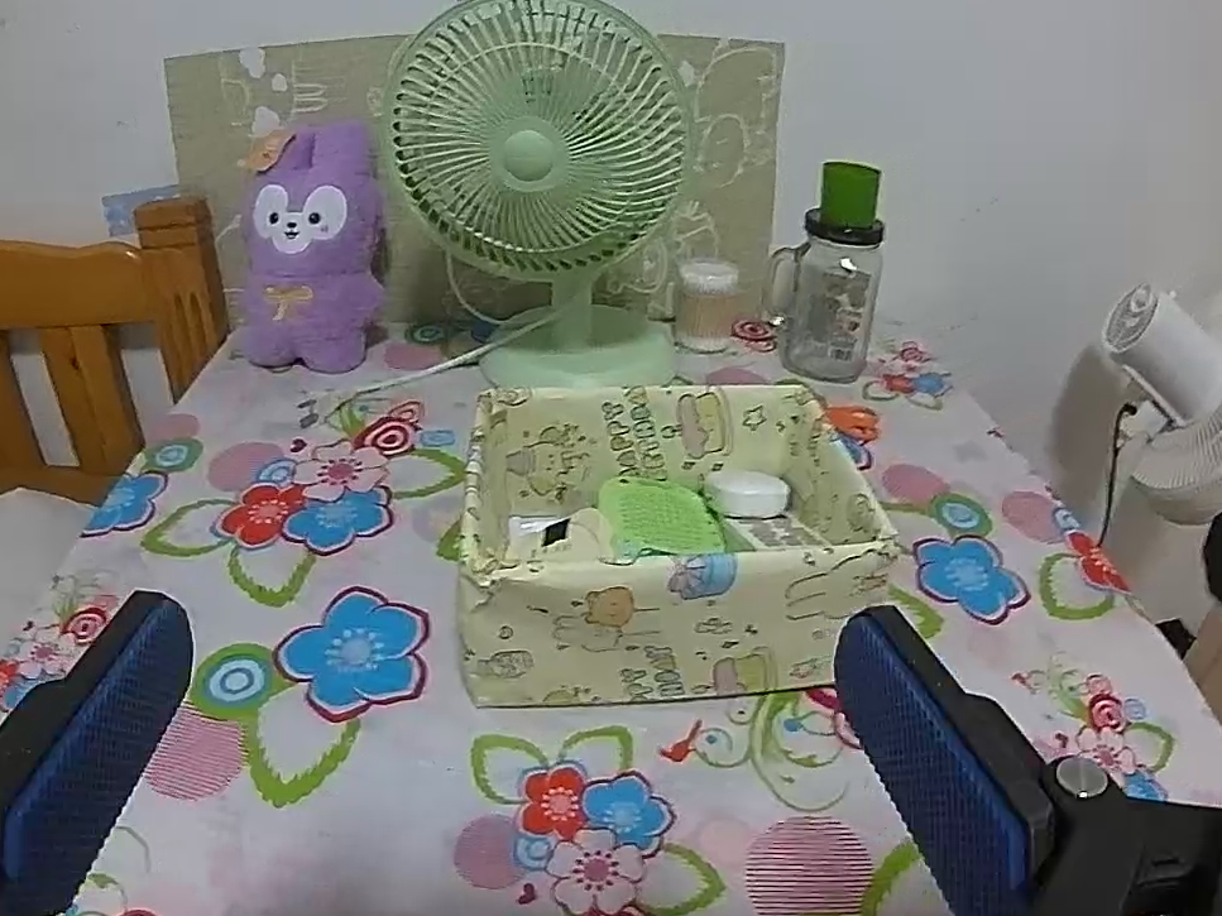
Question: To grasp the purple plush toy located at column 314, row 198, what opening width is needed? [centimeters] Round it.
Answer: approximately 12 centimeters

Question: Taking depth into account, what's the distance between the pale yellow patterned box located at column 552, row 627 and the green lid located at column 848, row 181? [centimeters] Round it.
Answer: approximately 46 centimeters

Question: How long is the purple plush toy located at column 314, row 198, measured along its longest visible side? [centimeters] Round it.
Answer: approximately 22 centimeters

